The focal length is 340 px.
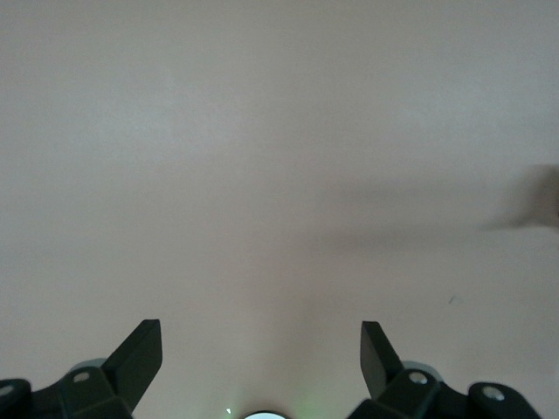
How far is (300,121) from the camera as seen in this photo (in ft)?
2.01

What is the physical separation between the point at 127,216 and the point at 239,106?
0.971ft

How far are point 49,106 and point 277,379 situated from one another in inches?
26.93

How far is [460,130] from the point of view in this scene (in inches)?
24.34

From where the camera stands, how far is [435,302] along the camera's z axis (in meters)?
0.68

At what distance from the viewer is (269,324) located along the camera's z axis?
0.68m

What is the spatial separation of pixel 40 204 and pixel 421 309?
768 mm

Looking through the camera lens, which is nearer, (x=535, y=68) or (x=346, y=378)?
(x=535, y=68)

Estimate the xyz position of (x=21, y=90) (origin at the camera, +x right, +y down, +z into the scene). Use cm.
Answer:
(-46.3, -21.8, 59.6)

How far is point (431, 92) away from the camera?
0.61 meters

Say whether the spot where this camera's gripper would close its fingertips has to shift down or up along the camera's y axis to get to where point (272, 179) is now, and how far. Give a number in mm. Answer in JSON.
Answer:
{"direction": "up", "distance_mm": 125}

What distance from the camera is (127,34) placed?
1.911 ft

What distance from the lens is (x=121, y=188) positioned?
2.066 ft

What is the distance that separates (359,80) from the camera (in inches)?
23.66

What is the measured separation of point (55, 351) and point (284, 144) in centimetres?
62.4

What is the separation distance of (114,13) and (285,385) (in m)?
0.78

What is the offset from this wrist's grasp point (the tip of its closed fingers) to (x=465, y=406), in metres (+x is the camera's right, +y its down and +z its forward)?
(0.064, -0.006, -0.067)

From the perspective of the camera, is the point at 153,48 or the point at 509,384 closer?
the point at 153,48

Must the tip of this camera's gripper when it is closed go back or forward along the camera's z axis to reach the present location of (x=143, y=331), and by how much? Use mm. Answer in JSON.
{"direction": "back", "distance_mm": 26}

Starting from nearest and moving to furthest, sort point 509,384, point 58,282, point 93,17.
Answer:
1. point 93,17
2. point 58,282
3. point 509,384

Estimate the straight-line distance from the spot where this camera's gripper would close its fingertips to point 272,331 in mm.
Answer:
549

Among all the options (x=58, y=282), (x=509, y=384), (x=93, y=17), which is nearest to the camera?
(x=93, y=17)

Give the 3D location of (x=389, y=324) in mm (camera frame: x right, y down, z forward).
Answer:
(217, 225, 684)

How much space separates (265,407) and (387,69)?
2.345ft

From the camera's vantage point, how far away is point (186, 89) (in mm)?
600

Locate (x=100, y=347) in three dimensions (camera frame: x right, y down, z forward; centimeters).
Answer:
(-37.2, 27.5, 68.6)

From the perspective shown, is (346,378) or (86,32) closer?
(86,32)
